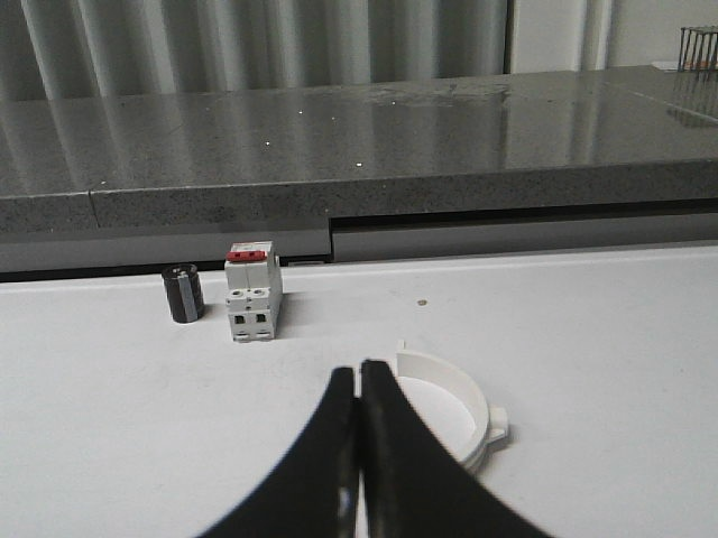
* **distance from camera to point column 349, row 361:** 435 millimeters.
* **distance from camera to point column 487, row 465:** 335 millimeters.
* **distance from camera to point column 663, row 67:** 1016 millimeters.
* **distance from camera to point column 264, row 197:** 549 millimeters.
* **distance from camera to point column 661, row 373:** 399 millimeters.
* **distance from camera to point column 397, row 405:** 94 millimeters.
